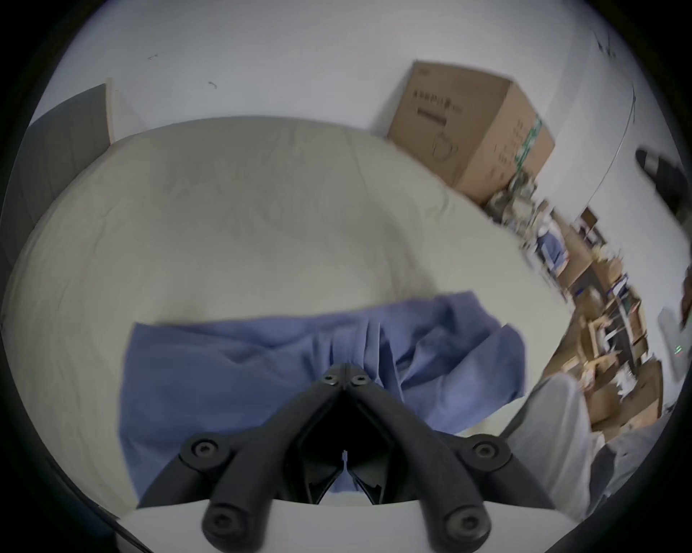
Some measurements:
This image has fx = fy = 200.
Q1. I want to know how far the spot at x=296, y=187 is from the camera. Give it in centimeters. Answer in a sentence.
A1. The z-distance from the camera to the spot at x=296, y=187 is 33.8 cm.

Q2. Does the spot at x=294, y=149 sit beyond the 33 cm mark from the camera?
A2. yes

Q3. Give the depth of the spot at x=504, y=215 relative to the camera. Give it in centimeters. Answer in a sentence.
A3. The spot at x=504, y=215 lies at roughly 66.3 cm from the camera.

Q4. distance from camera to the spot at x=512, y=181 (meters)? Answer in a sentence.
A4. From the viewpoint of this photo, the spot at x=512, y=181 is 0.604 m away.

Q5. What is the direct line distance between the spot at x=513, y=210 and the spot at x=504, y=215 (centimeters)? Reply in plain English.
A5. Straight-line distance, the spot at x=513, y=210 to the spot at x=504, y=215: 5.1 cm.

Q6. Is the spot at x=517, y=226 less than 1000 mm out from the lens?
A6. yes

